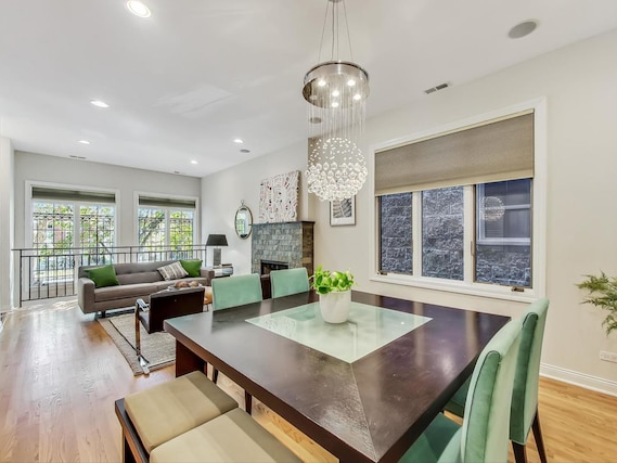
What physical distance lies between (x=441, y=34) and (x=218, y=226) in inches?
243

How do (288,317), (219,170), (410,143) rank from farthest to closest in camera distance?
1. (219,170)
2. (410,143)
3. (288,317)

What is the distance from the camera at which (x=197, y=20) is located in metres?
2.18

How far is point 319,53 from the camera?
2.52 meters

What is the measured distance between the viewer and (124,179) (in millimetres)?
6828

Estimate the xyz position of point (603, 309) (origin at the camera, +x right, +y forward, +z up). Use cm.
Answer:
(239, 218, -63)

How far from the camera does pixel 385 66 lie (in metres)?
2.70

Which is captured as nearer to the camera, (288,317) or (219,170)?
(288,317)

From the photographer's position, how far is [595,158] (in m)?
2.21

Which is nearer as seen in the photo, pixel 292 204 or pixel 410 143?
pixel 410 143

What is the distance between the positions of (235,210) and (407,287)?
14.5 feet

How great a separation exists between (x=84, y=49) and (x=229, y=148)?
2785mm

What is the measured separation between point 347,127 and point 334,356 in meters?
3.54

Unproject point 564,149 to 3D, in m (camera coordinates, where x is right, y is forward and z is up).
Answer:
(2.22, 2.35, 0.71)

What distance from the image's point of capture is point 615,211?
2121 mm

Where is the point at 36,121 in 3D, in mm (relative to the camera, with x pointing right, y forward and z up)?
(-3848, 4260, 1554)

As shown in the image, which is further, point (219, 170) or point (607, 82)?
point (219, 170)

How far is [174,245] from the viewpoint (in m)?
7.53

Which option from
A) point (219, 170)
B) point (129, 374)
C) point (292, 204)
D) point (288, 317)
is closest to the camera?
point (288, 317)

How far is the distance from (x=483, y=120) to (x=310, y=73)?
6.61 ft

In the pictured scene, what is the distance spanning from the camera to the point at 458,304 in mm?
2990

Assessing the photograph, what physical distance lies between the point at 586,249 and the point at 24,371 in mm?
5200

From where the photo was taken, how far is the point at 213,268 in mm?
6221
